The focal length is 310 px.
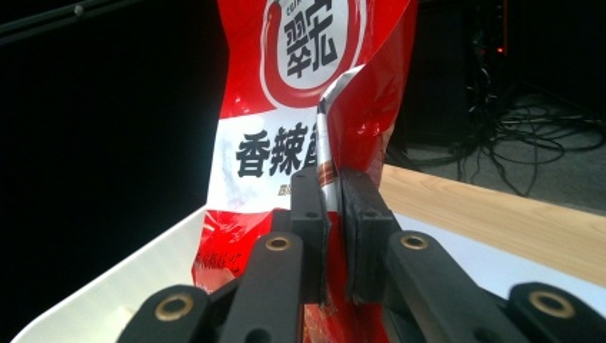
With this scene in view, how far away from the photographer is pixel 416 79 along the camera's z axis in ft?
4.70

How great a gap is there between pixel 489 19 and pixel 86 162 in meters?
1.78

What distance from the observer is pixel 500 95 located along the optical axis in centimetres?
154.8

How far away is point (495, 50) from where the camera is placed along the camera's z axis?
1.57 meters

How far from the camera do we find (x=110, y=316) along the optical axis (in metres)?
0.26

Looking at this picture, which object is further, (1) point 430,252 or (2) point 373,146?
(2) point 373,146

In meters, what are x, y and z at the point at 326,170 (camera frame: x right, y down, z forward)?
(0.007, 0.000, 0.092)

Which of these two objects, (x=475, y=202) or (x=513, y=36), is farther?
(x=513, y=36)

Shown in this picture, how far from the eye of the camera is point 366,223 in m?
0.07

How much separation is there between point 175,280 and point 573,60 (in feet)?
5.71

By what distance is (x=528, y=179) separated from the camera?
4.009 ft

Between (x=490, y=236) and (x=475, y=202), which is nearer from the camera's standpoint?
(x=490, y=236)

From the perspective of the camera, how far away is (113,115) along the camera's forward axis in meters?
0.58

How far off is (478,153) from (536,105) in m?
0.48

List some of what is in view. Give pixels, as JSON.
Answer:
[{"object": "red bag", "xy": [308, 107]}]

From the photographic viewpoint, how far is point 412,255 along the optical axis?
0.06 m

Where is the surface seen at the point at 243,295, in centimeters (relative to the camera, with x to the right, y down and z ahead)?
(-1.0, 2.1, 5.4)

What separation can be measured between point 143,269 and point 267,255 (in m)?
0.25
